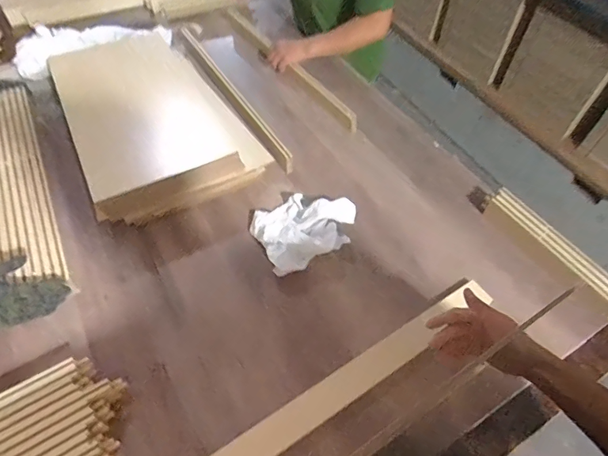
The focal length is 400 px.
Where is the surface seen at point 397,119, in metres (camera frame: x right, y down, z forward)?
(0.246, -0.286, 1.049)

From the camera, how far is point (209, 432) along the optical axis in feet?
2.026

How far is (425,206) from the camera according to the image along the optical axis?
87.8 cm

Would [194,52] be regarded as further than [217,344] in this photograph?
Yes

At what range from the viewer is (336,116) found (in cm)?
103.4

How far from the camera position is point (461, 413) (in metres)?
0.622

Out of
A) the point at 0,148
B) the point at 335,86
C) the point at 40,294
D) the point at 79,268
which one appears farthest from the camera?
the point at 335,86

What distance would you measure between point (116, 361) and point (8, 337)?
197 millimetres

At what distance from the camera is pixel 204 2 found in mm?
1385

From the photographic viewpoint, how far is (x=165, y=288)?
0.761 metres

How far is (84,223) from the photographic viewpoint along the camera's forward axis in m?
0.824

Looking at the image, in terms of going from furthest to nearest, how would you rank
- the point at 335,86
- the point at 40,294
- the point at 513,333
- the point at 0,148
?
the point at 335,86 > the point at 0,148 > the point at 40,294 > the point at 513,333

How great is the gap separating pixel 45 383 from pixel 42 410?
3.8 cm

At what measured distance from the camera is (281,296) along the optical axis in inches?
28.97

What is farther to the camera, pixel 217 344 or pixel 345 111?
pixel 345 111

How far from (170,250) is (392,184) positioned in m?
0.500

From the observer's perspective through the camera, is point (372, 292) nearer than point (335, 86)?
Yes

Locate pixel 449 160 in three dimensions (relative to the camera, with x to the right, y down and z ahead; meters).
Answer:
(0.339, -0.158, 0.929)

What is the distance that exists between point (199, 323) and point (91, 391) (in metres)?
0.194

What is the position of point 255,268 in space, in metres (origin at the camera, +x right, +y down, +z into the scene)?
(-0.092, 0.077, 0.765)

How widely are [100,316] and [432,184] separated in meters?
0.725

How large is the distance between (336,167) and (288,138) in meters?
0.164

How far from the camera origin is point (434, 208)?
0.876 metres
